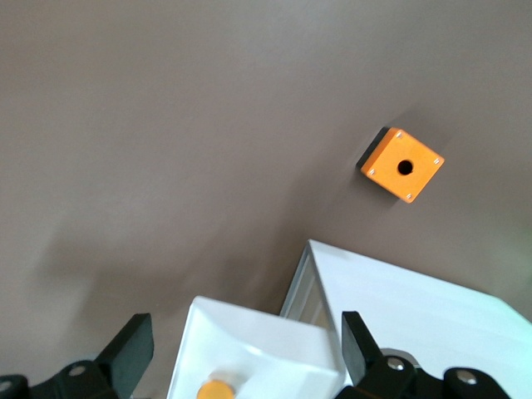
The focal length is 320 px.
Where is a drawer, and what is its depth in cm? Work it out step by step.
Location: (249, 332)
Edges: (179, 347), (331, 347)
Apparent span = 331 − 179 = 152 px
True span ≈ 15.3 cm
Depth = focal length × true span ÷ apparent span = 320 × 15.3 ÷ 152 = 32.2 cm
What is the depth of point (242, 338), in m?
0.29
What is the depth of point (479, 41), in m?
0.44
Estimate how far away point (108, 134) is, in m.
0.48
